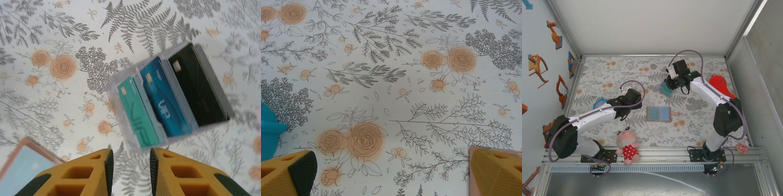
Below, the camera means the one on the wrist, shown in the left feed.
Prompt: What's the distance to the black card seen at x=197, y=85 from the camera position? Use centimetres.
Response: Approx. 17 cm.

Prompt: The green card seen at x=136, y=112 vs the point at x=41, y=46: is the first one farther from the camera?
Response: No.

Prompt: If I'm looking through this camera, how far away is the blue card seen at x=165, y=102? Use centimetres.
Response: Approx. 19 cm.

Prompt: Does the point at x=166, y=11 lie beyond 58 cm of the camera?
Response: No.

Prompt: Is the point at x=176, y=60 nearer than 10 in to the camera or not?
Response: Yes.

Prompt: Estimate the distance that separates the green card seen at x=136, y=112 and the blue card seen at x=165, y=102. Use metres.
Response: Approx. 0.04 m.

